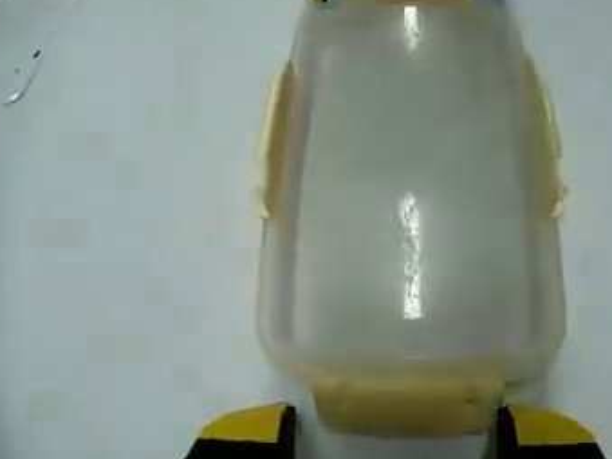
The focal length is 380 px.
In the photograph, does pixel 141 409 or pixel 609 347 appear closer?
pixel 609 347

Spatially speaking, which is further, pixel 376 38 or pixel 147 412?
pixel 376 38

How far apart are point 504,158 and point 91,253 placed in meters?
0.204

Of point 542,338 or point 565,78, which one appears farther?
point 565,78

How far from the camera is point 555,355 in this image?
0.358ft

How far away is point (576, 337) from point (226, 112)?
0.597 feet

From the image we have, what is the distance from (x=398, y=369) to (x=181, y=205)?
11.7cm

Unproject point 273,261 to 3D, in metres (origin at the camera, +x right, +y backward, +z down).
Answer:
(-0.013, -0.150, 0.012)

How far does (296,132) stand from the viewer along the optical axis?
165mm

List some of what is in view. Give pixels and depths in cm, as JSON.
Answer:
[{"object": "table", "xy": [96, 255], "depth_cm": 18.0}, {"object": "cloudy lid", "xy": [410, 192], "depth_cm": 14.2}]

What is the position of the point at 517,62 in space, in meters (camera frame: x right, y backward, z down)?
(0.095, -0.147, -0.080)

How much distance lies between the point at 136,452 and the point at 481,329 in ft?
0.529

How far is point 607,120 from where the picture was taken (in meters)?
0.127

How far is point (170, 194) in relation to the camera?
0.576ft

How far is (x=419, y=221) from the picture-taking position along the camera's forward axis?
0.138m

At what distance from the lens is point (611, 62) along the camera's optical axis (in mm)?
134

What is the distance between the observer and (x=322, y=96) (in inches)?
6.58

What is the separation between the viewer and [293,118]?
0.550 feet
